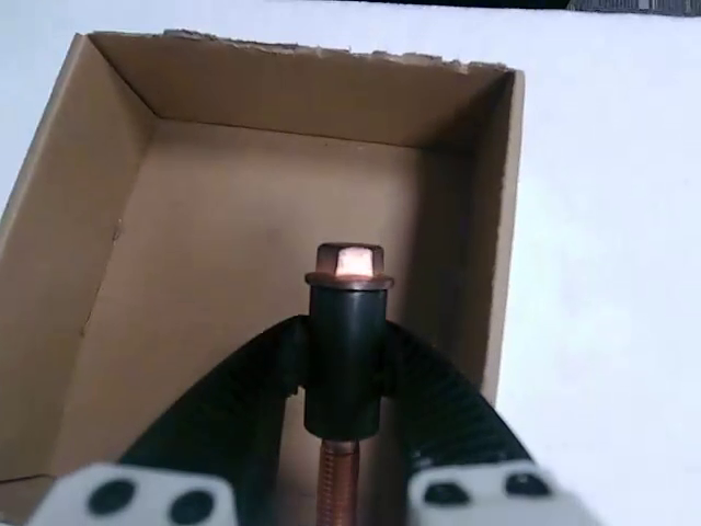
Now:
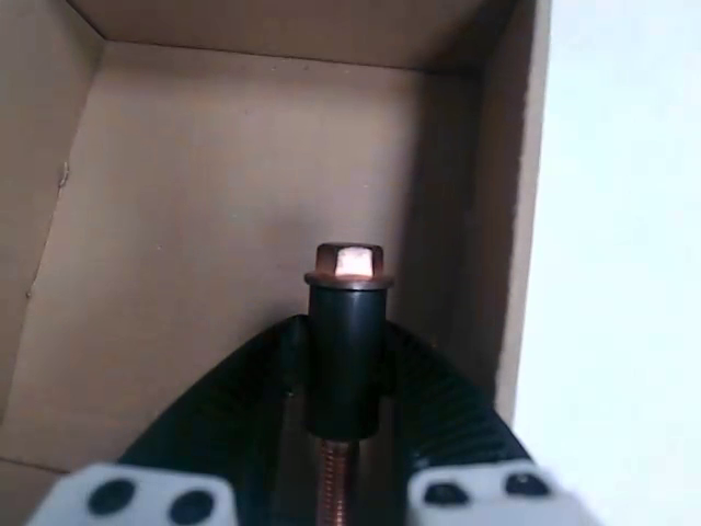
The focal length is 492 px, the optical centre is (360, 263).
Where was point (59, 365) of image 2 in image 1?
[106, 395]
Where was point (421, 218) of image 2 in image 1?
[421, 273]
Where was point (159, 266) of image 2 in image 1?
[196, 310]
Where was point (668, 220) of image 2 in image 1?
[634, 279]
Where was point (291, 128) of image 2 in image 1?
[312, 195]
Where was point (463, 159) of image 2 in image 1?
[458, 223]
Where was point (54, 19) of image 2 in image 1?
[117, 102]
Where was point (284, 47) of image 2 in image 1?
[308, 128]
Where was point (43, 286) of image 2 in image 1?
[95, 326]
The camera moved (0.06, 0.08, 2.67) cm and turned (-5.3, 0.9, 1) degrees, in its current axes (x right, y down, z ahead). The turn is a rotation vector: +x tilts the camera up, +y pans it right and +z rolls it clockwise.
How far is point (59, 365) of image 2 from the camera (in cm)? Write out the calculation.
Match in image 1: (106, 395)
Lens distortion: small
With the camera's turn undone = (106, 395) rotated by (5.3, -0.9, -1) degrees = (103, 353)
Shift in x = 103 - 59 = 44 px
Pixels from centre = 103 - 360 = -257 px
Depth = (focal length * move right - pixels from centre * move ahead) / shift = (492 * 0.06 - (-257) * 2.67) / 44 = (29.52 - (-686.19)) / 44 = 715.71 / 44 = 16.3 cm
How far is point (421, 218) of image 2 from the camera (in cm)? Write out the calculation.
Match in image 1: (421, 273)
Lens distortion: small
With the camera's turn undone = (421, 273) rotated by (5.3, -0.9, -1) degrees = (413, 226)
Shift in x = 413 - 421 = -8 px, too small to triangulate
Depth ≈ 16.1 cm
